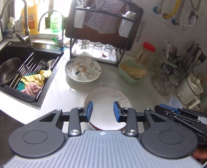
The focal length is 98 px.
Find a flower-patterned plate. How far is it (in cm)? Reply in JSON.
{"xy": [83, 69], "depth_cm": 50.0}
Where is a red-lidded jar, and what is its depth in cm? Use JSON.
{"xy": [146, 54], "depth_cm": 54.1}
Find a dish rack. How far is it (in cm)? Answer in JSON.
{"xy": [96, 10], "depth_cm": 34.3}
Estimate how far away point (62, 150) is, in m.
0.041
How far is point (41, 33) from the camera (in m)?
0.597
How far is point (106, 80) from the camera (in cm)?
49.9
